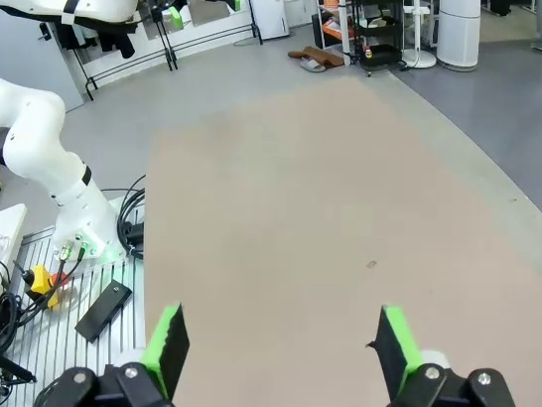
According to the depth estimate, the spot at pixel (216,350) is 45 cm from the camera.
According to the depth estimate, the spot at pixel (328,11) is 282 cm from the camera.
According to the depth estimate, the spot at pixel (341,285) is 49 cm from the camera.
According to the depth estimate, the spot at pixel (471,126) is 208 cm from the camera.
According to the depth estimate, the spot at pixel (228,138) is 82 cm from the camera.
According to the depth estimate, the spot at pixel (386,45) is 277 cm from the camera.
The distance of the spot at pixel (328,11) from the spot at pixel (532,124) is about 195 cm.
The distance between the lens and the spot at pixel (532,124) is 200 cm.
